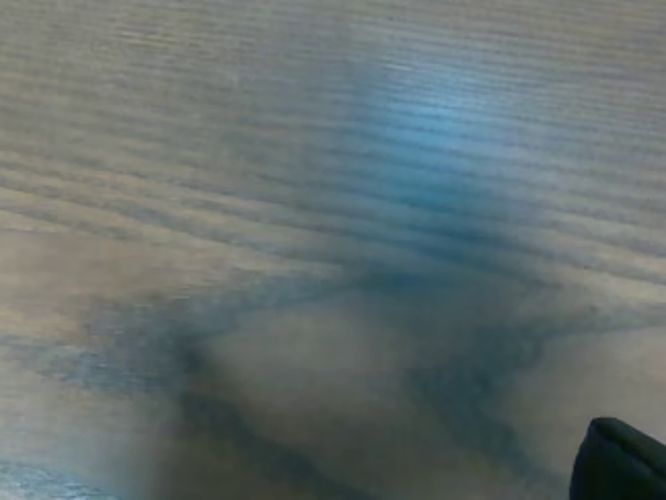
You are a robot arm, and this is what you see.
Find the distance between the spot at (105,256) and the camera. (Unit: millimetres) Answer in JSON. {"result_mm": 206}
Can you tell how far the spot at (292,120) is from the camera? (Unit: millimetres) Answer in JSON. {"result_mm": 230}
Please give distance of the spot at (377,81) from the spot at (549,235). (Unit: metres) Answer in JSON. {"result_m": 0.079}
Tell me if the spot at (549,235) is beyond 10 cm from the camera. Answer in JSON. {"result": true}
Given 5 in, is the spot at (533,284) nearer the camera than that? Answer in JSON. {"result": false}
